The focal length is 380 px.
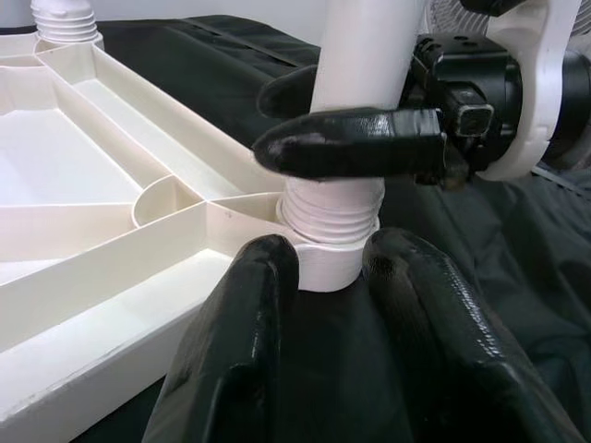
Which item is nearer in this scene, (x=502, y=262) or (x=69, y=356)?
(x=69, y=356)

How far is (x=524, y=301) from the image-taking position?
238 millimetres

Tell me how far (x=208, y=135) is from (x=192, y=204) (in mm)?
74

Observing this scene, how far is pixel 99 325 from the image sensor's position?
0.155 metres

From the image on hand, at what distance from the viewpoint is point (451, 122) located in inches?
5.06

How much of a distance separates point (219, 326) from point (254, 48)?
1.845ft

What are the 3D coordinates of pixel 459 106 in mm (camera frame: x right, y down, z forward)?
(54, -39, 126)

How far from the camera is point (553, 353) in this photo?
211mm

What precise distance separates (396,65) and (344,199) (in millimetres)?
56

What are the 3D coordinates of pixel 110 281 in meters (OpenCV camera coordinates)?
(-0.081, 0.026, 0.162)

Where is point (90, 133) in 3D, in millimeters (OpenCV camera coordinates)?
(-151, -64, 271)

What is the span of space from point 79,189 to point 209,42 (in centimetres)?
41.2

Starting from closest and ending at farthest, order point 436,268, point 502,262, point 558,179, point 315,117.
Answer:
point 436,268 < point 315,117 < point 502,262 < point 558,179

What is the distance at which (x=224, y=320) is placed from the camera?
0.062m

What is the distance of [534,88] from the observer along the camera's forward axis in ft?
0.423

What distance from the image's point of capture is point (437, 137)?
127mm

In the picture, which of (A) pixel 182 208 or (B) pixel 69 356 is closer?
(B) pixel 69 356

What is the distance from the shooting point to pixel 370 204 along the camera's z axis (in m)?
0.170

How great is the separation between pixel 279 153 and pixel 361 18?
0.053m

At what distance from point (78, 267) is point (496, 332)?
0.484ft

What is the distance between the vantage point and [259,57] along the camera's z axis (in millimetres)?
525

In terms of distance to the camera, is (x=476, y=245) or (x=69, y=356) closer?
(x=69, y=356)

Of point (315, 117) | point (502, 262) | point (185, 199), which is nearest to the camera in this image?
point (315, 117)
